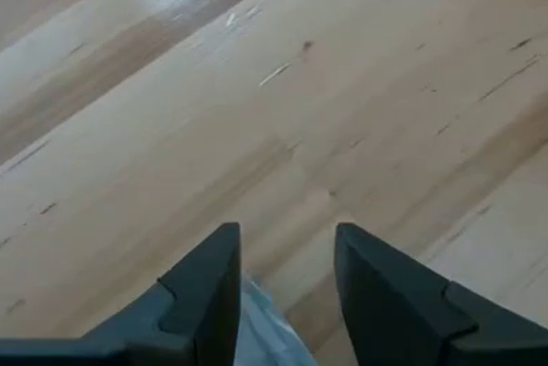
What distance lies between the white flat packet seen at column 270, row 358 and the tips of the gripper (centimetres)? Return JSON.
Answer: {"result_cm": 2.6}
